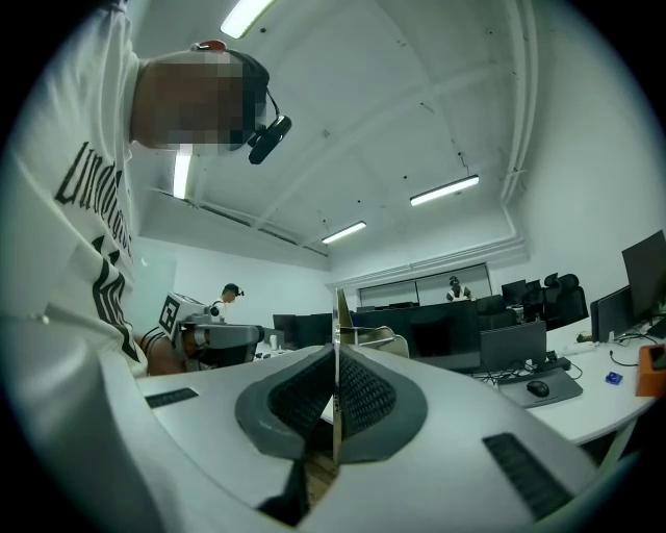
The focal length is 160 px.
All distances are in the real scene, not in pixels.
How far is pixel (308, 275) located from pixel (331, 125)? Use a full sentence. The Euclidean distance from pixel (308, 275) to pixel (331, 125) measures 12.6 ft.
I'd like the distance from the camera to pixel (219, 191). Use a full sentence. Along the camera's viewing axis, pixel (219, 191) is 8.7 ft out.
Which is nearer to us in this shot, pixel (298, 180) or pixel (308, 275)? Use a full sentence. Comparing pixel (298, 180) and pixel (308, 275), the smaller distance from the camera belongs to pixel (298, 180).
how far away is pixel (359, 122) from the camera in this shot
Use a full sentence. The distance between the camera and pixel (359, 122) comes out to 5.5 ft.
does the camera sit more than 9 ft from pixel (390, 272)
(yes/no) yes
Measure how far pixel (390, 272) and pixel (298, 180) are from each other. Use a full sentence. distance from pixel (390, 272) to pixel (298, 180) is roughly 9.8 ft
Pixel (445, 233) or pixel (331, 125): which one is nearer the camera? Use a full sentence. Weighing pixel (445, 233) against pixel (331, 125) for camera distance, the nearer is pixel (331, 125).
